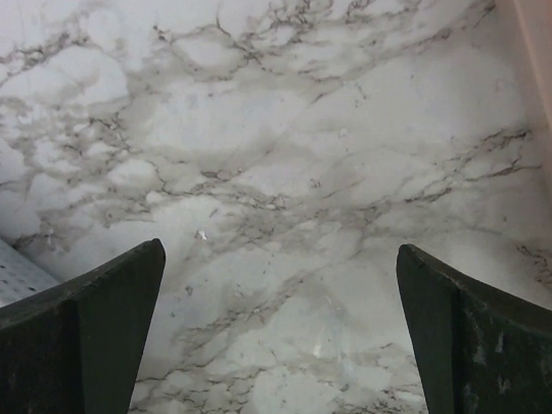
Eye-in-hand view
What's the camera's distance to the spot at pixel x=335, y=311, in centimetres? 28.5 cm
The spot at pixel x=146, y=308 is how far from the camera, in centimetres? 13.5 cm
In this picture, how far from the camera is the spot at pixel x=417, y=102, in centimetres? 26.0 cm
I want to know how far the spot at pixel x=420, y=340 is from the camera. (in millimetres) 130 mm
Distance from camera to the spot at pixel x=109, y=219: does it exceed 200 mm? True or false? true
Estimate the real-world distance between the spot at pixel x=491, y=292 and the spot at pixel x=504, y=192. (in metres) 0.185 m
